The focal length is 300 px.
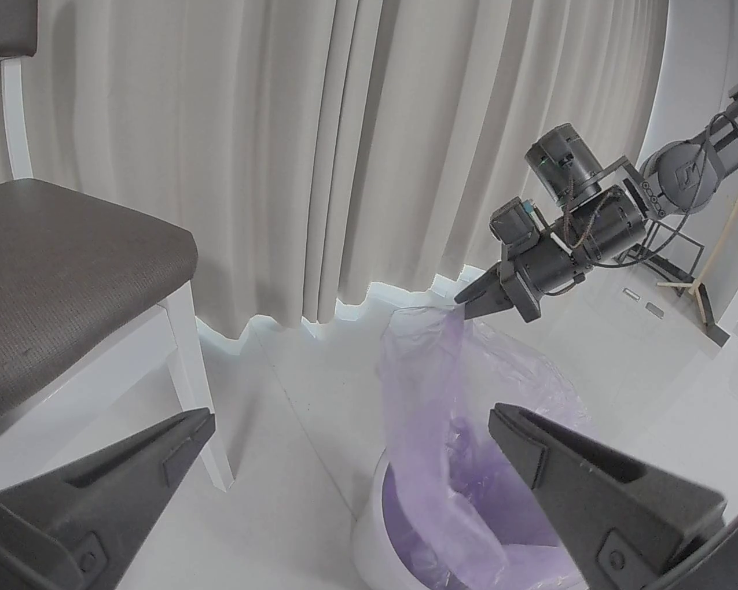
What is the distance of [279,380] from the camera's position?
2.077 ft

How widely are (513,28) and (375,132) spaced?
1.844 ft

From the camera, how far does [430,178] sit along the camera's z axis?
78.2 centimetres

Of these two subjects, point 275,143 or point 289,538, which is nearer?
point 289,538

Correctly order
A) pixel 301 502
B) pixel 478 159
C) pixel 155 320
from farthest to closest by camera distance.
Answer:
pixel 478 159 → pixel 301 502 → pixel 155 320

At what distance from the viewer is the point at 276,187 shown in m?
0.54

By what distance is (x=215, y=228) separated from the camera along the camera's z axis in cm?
50.8

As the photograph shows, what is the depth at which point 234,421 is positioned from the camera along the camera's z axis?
527 mm

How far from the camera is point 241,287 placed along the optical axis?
0.62 m

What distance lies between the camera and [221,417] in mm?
524

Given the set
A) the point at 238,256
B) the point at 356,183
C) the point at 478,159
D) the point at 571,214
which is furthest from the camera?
the point at 478,159

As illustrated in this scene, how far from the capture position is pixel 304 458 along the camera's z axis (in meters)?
0.50

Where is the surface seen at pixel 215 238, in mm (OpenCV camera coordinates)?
(-292, -104, 519)

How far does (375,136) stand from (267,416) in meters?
0.63

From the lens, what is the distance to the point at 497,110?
0.75 m

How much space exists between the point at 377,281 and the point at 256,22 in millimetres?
782

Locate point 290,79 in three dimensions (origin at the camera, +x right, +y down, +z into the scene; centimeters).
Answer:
(-13.1, -37.2, 42.9)

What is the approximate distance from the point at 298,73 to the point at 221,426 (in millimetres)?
657

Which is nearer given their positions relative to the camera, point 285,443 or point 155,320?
point 155,320

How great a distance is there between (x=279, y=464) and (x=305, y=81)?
66.4 cm

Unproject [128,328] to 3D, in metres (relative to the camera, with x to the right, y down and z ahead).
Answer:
(-0.161, 0.027, 0.166)

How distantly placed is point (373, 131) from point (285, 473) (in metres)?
0.70

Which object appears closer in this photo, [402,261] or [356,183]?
[356,183]
